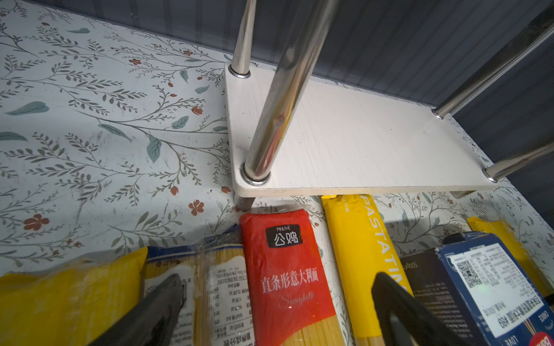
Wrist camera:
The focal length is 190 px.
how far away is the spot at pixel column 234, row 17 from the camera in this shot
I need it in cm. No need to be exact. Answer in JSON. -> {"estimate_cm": 40}
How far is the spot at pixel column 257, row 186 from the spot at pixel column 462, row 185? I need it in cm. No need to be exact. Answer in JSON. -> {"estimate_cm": 35}
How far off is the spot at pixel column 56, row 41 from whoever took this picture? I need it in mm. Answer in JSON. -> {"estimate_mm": 276}
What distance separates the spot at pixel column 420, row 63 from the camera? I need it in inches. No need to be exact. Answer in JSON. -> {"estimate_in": 22}
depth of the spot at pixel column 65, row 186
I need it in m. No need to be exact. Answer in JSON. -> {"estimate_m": 0.19}
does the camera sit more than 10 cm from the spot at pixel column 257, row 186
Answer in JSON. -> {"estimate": true}
